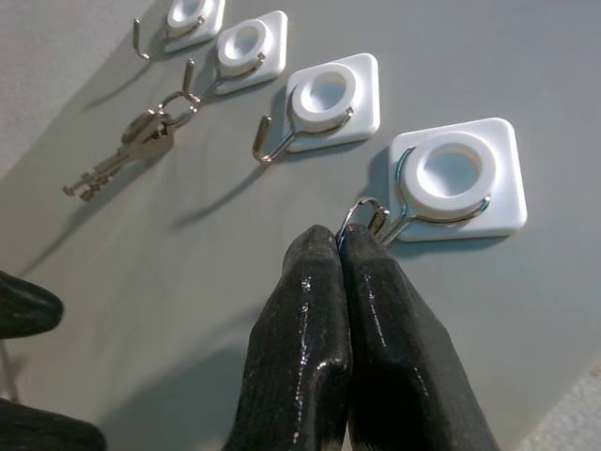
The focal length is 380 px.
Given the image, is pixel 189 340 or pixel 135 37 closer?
pixel 189 340

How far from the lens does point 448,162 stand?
0.125 m

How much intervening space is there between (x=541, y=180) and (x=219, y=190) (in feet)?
0.402

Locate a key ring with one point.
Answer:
(359, 212)

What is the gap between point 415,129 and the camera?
0.453ft

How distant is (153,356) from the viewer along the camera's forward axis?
6.17 inches

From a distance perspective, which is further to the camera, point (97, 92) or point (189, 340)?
point (97, 92)

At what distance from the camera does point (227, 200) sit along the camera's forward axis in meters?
0.166

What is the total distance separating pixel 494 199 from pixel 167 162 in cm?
14.9

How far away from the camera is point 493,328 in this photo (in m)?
0.108

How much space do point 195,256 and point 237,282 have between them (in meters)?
0.026

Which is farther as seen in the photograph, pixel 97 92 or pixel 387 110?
pixel 97 92

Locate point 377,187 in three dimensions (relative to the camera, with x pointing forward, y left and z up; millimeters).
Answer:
(138, -27, 12)

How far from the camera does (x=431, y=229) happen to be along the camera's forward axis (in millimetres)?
122

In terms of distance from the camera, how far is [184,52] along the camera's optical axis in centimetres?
21.6

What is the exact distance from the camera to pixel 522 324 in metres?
0.105

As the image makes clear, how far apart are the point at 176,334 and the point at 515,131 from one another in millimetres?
145

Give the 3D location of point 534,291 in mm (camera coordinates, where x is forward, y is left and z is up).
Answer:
(107, -65, -20)
